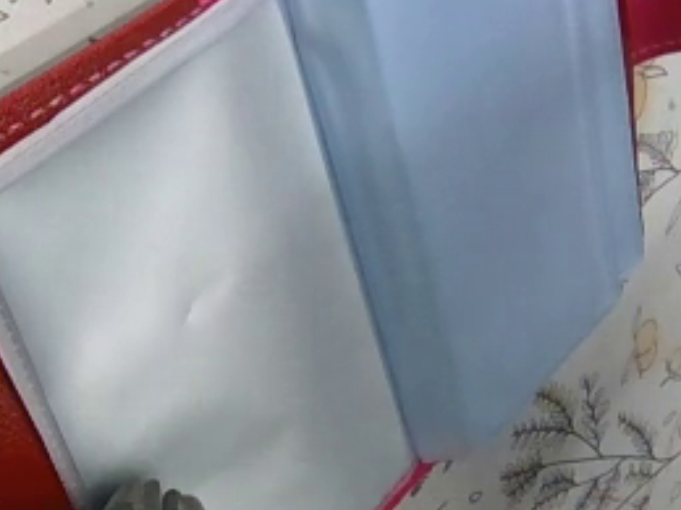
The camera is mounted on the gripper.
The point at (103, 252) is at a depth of 5.3 inches.
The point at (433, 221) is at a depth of 6.9 inches.
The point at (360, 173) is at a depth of 6.5 inches.
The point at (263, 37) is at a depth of 5.9 inches.
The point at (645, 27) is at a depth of 8.4 inches.
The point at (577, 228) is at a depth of 8.2 inches.
